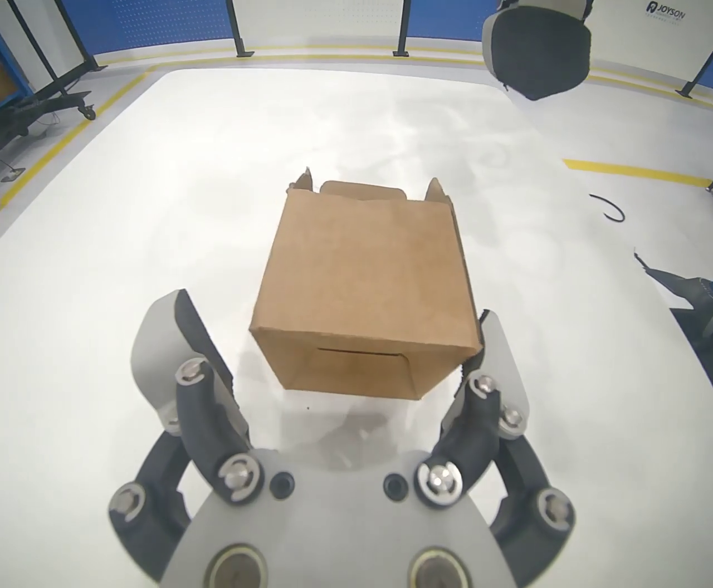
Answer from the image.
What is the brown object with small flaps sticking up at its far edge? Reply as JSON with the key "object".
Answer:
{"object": "cardboard box"}
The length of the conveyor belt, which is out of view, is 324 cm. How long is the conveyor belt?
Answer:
324 cm
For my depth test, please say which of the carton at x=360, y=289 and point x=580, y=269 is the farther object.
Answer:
point x=580, y=269
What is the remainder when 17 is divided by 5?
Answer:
The remainder is 2.
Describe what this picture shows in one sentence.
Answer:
A two-fingered robotic gripper is positioned around a brown cardboard box on a white surface, with blue and white panels in the background.
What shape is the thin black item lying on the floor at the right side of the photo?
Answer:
Curved, like a hook
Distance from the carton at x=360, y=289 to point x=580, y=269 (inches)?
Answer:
9
